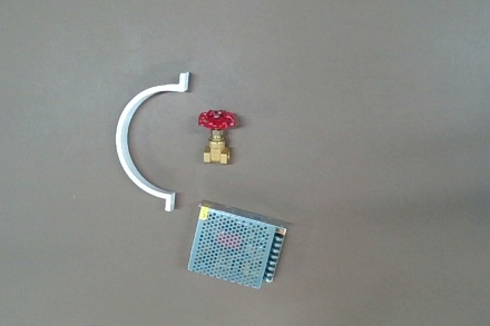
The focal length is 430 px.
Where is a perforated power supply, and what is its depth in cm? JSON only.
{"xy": [236, 248], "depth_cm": 62.0}
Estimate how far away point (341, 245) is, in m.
0.64
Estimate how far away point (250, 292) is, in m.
0.67
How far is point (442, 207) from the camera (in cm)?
61.4
